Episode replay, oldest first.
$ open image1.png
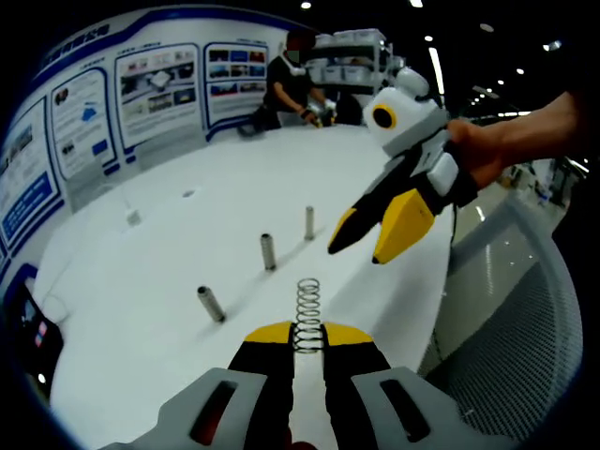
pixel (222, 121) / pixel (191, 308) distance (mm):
2414
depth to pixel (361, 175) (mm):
557
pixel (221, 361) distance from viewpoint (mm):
163
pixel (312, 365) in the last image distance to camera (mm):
165
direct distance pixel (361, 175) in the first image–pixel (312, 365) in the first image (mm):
518
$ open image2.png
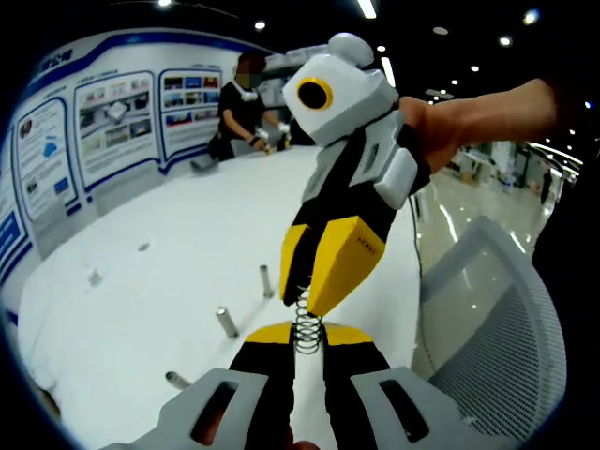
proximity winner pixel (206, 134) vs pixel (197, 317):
pixel (197, 317)
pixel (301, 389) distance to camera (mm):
169
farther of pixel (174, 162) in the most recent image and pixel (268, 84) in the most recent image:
pixel (268, 84) in the most recent image
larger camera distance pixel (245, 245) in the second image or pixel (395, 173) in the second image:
pixel (245, 245) in the second image
